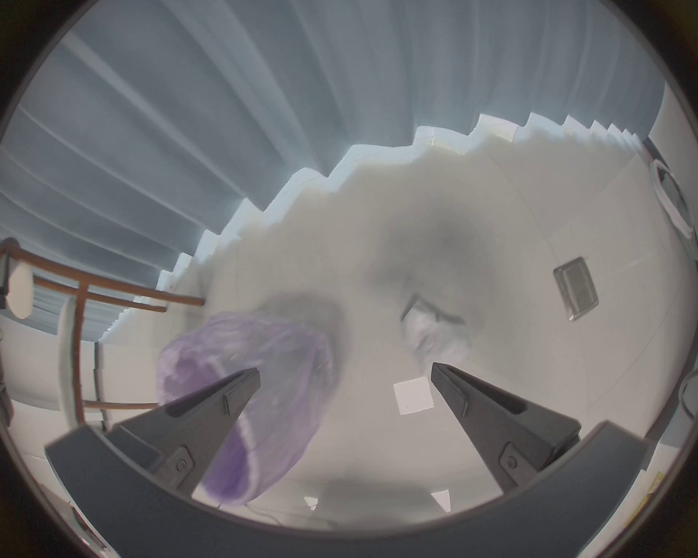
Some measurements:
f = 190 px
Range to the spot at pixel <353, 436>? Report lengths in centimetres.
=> 30.6cm.
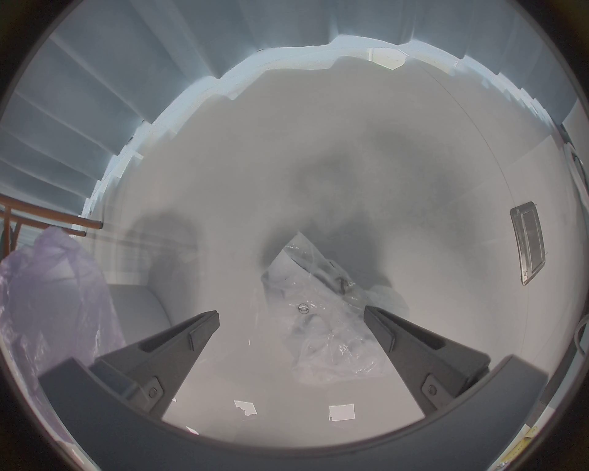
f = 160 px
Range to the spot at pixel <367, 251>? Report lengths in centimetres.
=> 15.2cm.
